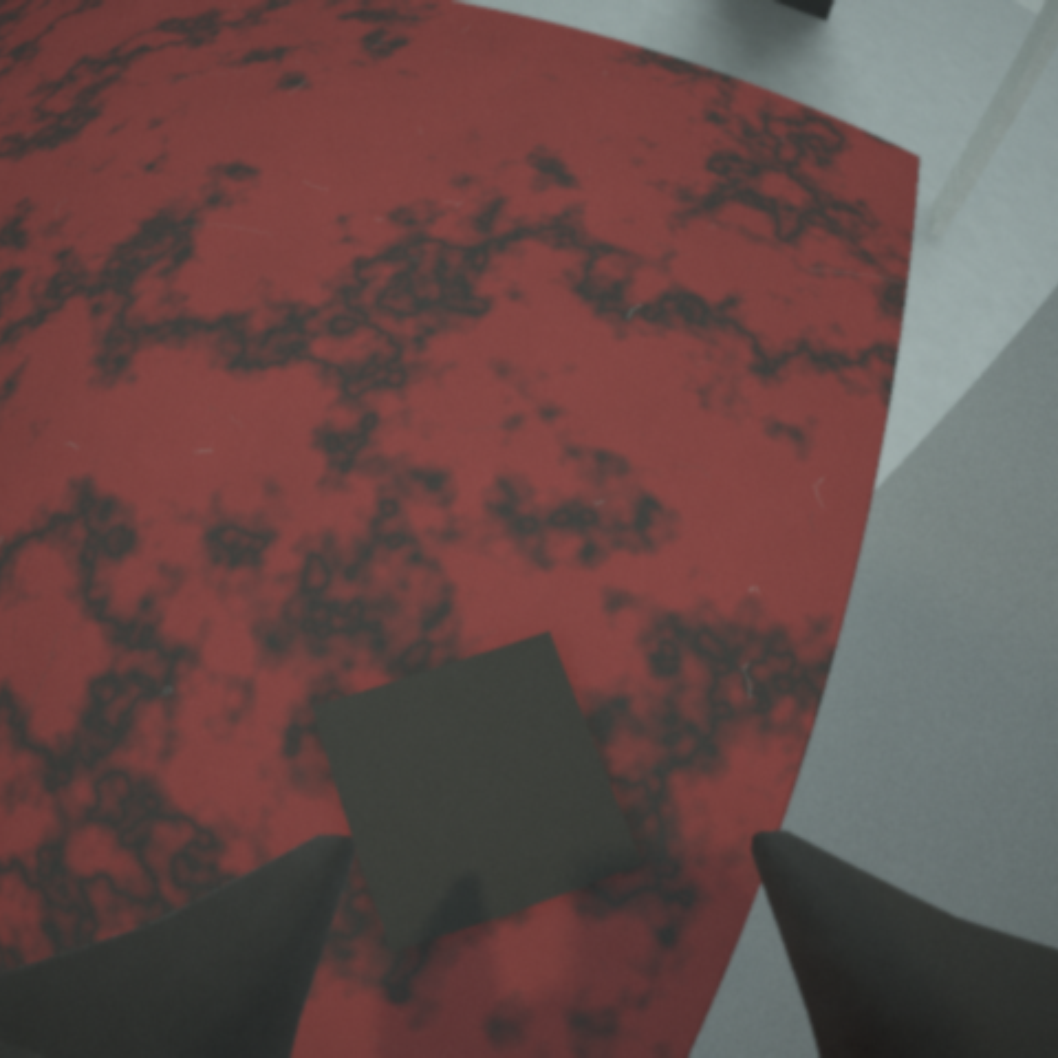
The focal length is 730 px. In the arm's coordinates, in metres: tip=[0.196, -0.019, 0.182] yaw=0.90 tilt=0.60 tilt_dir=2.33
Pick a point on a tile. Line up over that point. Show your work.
Tile: at (472, 790)
Going straight down, the gripper lands at: (520, 850)
Gap right in the image ≈ -0.012 m
Gap up in the image ≈ 0.015 m
Image right, in the arm's axes = (cos(yaw), sin(yaw)) = (cos(0.90), sin(0.90)) = (0.622, 0.783)
Image up, in the arm's axes = (-sin(yaw), cos(yaw)) = (-0.783, 0.622)
Move = gap right × image right + gap up × image up = -0.012 × (0.622, 0.783) + 0.015 × (-0.783, 0.622) = (-0.019, 0.000) m
Target = tip + move = (0.196, -0.019) + (-0.019, 0.000) = (0.177, -0.019) m
Length of the move = √((-0.019)² + 0.000²) = 0.019 m
Lined up before moving (within 0.02 m)? 0.019 < 0.02, so yes
